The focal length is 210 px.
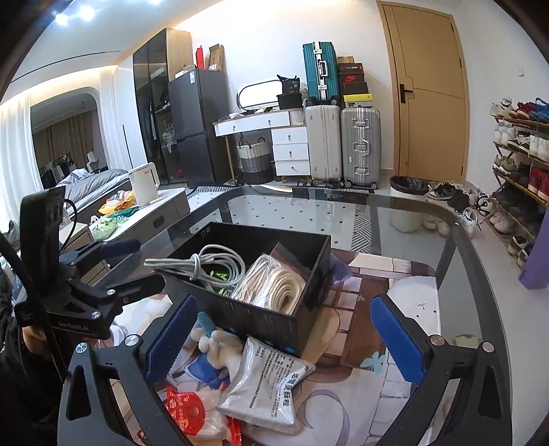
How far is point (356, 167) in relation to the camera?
1.725 metres

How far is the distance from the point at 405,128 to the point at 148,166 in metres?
2.330

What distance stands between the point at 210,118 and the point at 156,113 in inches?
37.61

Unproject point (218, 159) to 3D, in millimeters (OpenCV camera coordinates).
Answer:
(-760, -890, 2212)

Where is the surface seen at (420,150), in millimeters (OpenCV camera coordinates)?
(1482, -954, 1816)

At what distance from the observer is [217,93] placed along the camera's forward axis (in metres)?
1.933

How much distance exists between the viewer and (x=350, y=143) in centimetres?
163.1

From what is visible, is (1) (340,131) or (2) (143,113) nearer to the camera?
(1) (340,131)

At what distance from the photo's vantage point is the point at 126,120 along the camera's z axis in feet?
7.192

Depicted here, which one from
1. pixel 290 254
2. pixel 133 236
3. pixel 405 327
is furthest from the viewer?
pixel 133 236

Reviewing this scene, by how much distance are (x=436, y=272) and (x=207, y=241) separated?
35.8 centimetres

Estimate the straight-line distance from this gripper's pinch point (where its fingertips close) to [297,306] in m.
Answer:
0.031

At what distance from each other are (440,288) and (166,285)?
363 mm

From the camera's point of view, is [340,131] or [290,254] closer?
[290,254]

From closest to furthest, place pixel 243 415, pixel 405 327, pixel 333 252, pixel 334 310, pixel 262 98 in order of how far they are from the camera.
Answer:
1. pixel 405 327
2. pixel 243 415
3. pixel 334 310
4. pixel 333 252
5. pixel 262 98

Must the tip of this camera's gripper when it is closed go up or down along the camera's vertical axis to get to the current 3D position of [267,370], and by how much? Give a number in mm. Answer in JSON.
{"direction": "down", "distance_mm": 80}

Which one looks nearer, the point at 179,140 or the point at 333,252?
the point at 333,252

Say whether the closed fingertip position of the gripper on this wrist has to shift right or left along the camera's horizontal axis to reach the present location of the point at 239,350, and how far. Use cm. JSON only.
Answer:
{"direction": "left", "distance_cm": 4.5}

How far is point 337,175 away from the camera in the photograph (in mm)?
1850

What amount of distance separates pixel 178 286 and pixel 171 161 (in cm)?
286.3

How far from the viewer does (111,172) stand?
1553mm

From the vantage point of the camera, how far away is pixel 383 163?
2.070 m

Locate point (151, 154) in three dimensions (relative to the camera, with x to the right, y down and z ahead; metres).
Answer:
(-1.927, -1.202, 2.434)

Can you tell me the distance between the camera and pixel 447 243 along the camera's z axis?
0.327 metres

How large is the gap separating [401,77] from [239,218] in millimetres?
2291

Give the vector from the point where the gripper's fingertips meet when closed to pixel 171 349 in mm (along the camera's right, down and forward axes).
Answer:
(-50, 12, -57)

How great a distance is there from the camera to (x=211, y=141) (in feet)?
6.759
